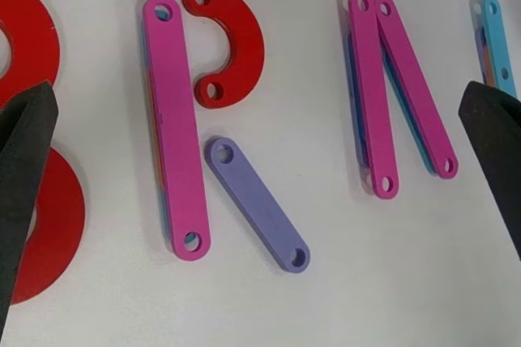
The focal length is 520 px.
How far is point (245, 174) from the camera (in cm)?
27.6
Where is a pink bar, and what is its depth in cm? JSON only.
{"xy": [165, 40], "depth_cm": 26.0}
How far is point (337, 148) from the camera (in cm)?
31.9
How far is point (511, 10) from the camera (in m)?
0.427
